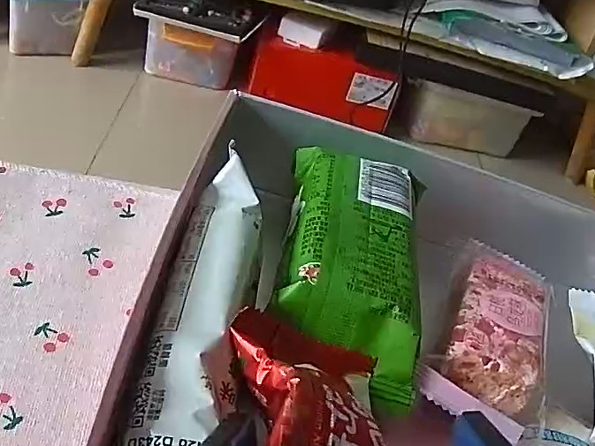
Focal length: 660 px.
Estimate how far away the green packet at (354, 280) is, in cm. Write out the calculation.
Physical span ≈ 4.5 cm
Edge pixels: (280, 274), (418, 286)
Span in the image = √((418 − 280)² + (286 − 274)²) = 139 px
Depth = focal length × physical span / span in the image = 660 × 4.5 / 139 = 21.4 cm
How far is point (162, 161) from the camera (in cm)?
84.9
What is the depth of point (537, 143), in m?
1.199
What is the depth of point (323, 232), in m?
0.217
